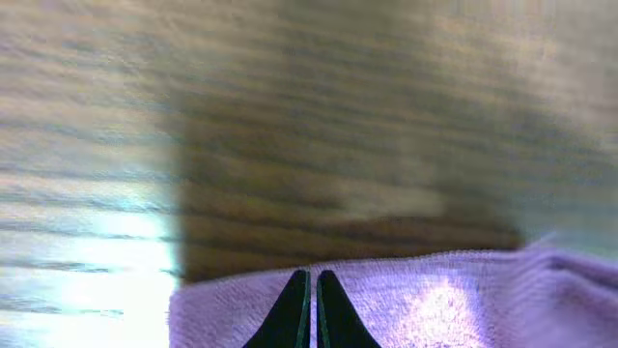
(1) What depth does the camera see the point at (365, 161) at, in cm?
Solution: Approximately 12.0 centimetres
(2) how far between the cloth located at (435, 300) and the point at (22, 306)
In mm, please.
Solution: Approximately 146 millimetres
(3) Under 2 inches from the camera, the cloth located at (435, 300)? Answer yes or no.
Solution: No
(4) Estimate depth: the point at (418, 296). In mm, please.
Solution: Approximately 127 millimetres
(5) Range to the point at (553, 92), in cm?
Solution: Approximately 13.7 centimetres
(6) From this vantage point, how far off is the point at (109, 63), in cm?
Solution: Approximately 9.7 centimetres
